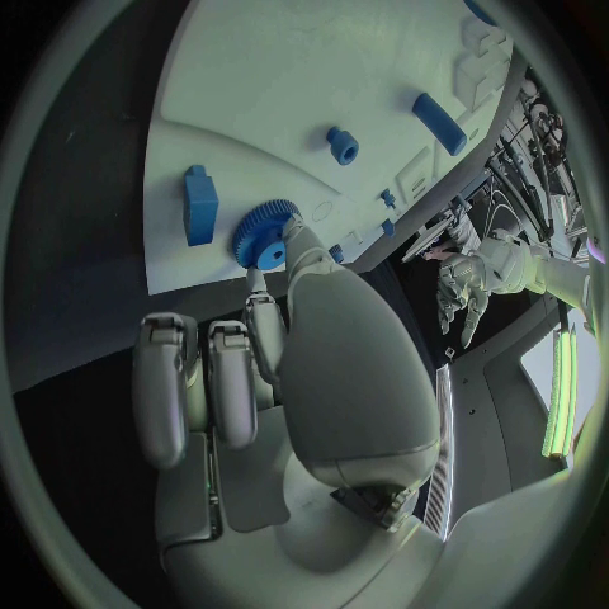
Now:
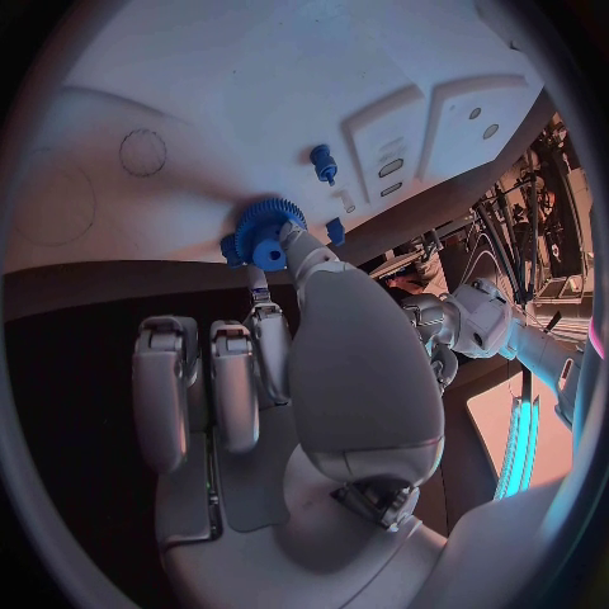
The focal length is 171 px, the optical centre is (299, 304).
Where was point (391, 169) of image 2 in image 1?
[418, 184]
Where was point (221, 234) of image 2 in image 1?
[331, 244]
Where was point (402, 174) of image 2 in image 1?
[425, 183]
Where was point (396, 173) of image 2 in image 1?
[421, 184]
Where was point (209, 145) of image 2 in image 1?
[346, 202]
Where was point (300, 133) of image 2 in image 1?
[379, 187]
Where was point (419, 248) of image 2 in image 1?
[448, 214]
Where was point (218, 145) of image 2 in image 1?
[349, 201]
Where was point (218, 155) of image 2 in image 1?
[347, 205]
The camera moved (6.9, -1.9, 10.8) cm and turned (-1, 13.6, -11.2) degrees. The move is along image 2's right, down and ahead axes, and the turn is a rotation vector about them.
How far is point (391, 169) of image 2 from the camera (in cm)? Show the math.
Match in image 1: (418, 184)
Lens distortion: too large to triangulate
Depth ~ 11.5 cm
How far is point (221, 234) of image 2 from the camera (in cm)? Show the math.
Match in image 1: (331, 244)
Lens distortion: too large to triangulate
Depth ~ 13.2 cm
